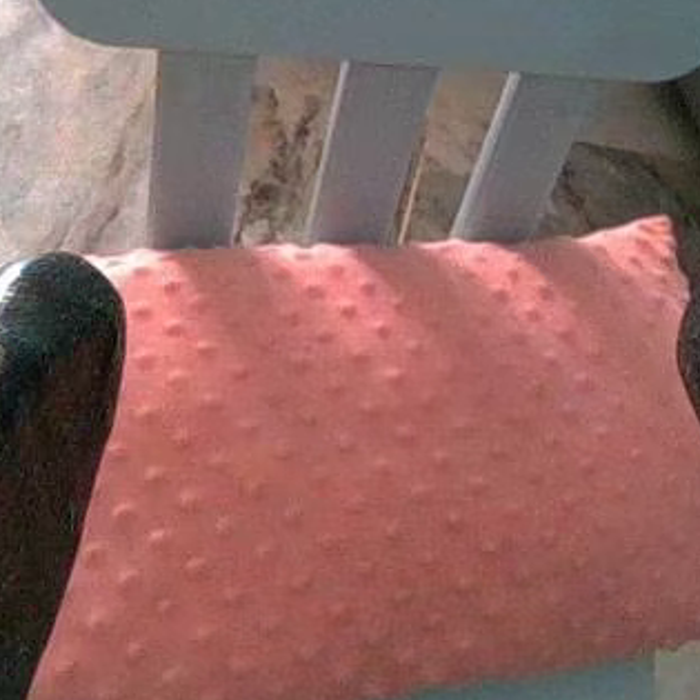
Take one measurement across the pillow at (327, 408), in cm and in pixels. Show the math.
Physical span ≈ 21.0 cm
Edges: (293, 248), (390, 695)
Span in the image = sqrt((390 - 293)^2 + (695 - 248)^2) = 457 px
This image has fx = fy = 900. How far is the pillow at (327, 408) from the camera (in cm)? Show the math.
Depth = focal length * physical span / span in the image = 900 * 21.0 / 457 = 41.4 cm
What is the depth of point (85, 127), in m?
0.881
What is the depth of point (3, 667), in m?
0.071
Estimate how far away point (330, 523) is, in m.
0.376
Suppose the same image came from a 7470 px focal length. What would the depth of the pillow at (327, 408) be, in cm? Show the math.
Depth = focal length * physical span / span in the image = 7470 * 21.0 / 457 = 343.3 cm
